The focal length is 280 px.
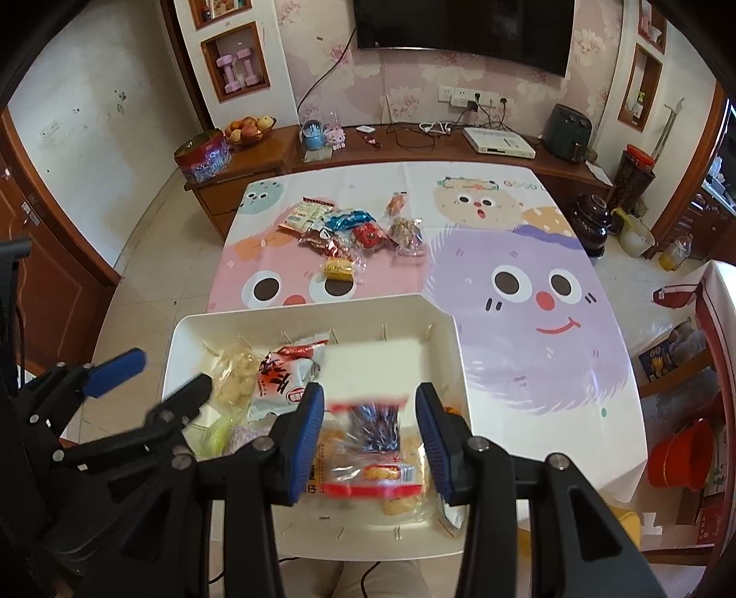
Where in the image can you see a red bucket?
(680, 455)

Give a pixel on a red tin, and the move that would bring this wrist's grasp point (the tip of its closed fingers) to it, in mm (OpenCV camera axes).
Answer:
(202, 156), offset (-668, -679, 713)

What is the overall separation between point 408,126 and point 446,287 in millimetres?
1299

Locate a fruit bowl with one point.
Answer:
(248, 129)

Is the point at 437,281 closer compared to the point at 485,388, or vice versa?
the point at 485,388

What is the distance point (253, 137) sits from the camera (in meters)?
0.987

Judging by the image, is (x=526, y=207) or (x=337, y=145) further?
(x=337, y=145)

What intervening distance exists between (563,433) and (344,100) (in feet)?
5.142

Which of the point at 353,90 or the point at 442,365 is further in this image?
the point at 353,90

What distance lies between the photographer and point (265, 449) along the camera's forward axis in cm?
7.2

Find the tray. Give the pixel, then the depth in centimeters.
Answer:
(441, 322), 28.6 centimeters

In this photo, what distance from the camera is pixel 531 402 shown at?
0.948 feet

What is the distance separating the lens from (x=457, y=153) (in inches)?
42.21

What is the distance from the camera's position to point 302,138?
3.706 ft

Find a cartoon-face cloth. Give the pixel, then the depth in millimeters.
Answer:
(528, 257), 394 millimeters

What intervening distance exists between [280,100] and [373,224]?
1180 millimetres

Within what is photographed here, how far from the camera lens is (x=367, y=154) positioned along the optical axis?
109.3 centimetres

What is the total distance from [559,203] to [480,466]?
1.663 m

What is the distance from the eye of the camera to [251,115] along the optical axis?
3.460 feet

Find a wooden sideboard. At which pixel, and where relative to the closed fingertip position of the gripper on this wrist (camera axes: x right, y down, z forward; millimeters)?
[414, 147], offset (204, -812, 980)

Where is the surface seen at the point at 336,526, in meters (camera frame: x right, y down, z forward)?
(-0.035, 0.223, 0.239)

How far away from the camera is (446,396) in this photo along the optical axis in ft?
0.900

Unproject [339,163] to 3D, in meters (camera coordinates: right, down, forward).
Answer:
(-0.128, -0.667, 1.090)
